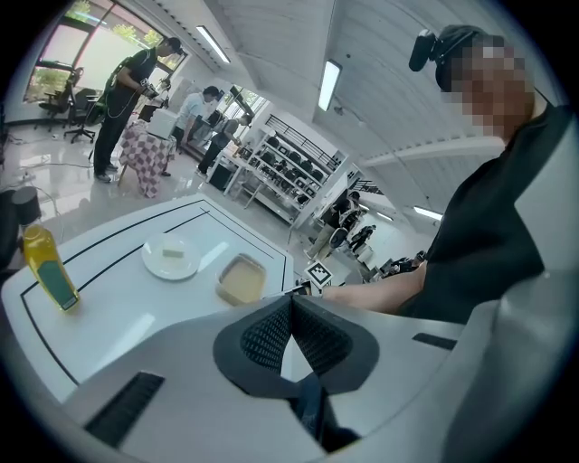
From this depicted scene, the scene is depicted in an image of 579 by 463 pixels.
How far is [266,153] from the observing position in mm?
3293

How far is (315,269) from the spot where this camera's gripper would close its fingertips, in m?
0.297

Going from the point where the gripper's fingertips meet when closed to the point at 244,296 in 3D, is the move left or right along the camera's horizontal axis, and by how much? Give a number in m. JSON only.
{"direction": "left", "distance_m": 0.139}

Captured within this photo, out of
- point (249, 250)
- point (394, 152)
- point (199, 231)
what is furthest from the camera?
point (394, 152)

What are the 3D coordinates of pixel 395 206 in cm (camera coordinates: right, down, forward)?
(352.9, -77.1, 393.3)

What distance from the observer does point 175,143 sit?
122.0cm

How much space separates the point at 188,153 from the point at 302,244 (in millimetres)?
4356

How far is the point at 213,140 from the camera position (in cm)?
246.3

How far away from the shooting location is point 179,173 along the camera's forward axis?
7.219 ft

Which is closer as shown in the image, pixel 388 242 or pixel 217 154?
pixel 217 154

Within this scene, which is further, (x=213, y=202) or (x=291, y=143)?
(x=291, y=143)

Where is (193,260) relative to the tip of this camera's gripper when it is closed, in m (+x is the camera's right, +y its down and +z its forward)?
(-0.282, 0.035, 0.221)

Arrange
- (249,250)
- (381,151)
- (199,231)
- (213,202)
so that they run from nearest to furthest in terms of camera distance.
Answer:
(199,231) → (249,250) → (213,202) → (381,151)

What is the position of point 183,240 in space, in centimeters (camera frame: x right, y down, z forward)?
(-32.2, 3.5, 34.7)

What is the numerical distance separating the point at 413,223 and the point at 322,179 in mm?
3919

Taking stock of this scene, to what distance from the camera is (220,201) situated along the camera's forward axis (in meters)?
2.475

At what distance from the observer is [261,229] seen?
2717 mm

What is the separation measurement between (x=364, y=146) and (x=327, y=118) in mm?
1212

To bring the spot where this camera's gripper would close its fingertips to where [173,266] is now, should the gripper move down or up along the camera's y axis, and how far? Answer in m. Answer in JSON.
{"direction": "down", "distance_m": 0.040}

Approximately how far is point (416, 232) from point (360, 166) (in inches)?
130.60

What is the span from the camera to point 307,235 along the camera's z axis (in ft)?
14.570

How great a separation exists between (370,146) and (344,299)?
3736 mm

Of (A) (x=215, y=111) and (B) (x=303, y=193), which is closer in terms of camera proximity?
(B) (x=303, y=193)

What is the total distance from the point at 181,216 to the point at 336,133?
14.073 feet

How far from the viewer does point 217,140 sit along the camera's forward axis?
2469mm

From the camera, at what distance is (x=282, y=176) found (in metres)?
3.514

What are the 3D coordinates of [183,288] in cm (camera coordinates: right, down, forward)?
(-26.0, 14.4, 26.5)
